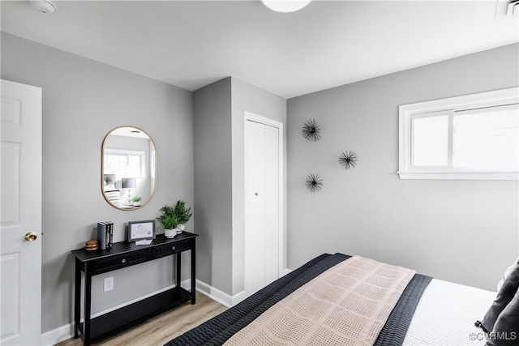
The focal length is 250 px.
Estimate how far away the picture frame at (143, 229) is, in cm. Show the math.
Edge pixels: (127, 230), (155, 230)
Real size ≈ 27.9 cm
Size in the image = 155 − 127 = 28 px
Depth = focal length × real size ÷ size in the image = 250 × 27.9 ÷ 28 = 249.1 cm
